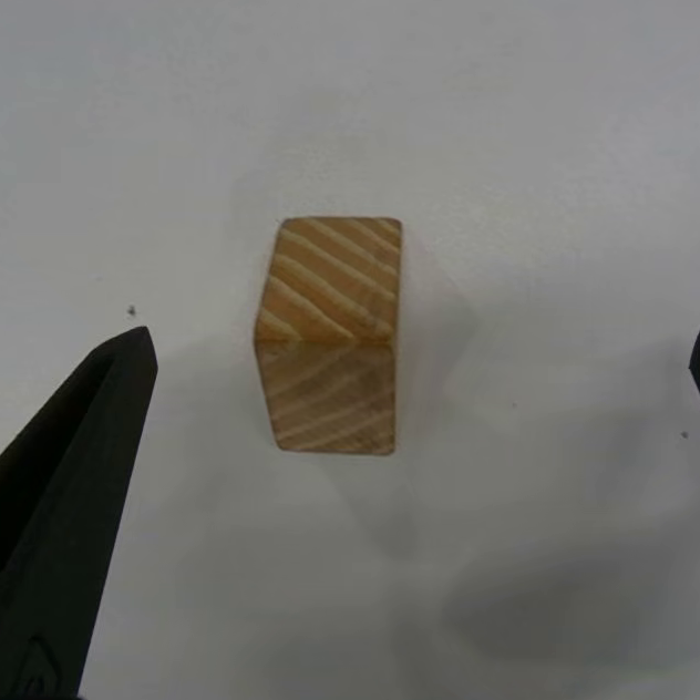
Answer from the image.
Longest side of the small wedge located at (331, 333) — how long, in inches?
Around 1.9 in.

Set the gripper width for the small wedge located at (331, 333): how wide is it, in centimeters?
Around 2.5 cm.

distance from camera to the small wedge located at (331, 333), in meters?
Around 0.124 m.

